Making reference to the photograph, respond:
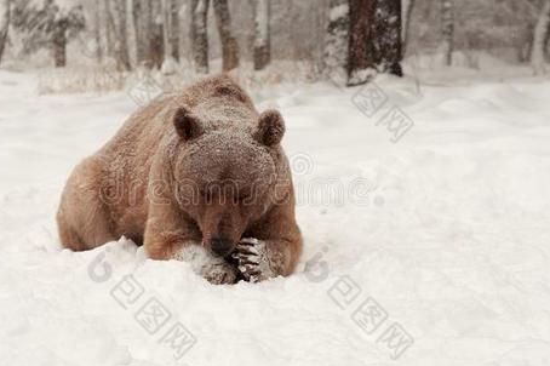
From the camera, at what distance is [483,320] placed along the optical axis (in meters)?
3.11

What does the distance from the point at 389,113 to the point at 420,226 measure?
12.2 feet

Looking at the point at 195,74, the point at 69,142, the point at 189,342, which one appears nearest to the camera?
the point at 189,342

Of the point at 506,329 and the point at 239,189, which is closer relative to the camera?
the point at 506,329

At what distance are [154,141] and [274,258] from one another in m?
1.46

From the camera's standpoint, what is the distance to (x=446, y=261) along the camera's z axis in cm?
410

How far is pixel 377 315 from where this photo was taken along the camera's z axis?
10.7ft

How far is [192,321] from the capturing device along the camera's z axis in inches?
124

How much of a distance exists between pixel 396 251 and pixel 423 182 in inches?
58.6

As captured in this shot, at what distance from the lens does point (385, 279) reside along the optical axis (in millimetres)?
3755

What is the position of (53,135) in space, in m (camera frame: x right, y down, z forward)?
(-3.17, -0.69, 9.03)

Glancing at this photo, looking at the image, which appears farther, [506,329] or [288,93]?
[288,93]

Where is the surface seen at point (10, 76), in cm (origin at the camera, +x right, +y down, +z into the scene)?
(-728, -292, 1728)

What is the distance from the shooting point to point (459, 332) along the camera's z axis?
2.98 meters

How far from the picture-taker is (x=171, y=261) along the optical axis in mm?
3847

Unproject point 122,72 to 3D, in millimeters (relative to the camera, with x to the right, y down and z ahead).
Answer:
(-3914, -2854, 16325)

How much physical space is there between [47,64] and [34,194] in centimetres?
2165

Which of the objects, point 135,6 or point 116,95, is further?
point 135,6

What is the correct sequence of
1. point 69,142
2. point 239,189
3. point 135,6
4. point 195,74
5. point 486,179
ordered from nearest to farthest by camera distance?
point 239,189 < point 486,179 < point 69,142 < point 195,74 < point 135,6

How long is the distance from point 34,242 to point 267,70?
12.8 m

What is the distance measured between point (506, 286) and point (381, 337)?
1022mm

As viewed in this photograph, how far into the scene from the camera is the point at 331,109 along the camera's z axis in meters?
9.16

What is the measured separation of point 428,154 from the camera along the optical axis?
20.2 feet
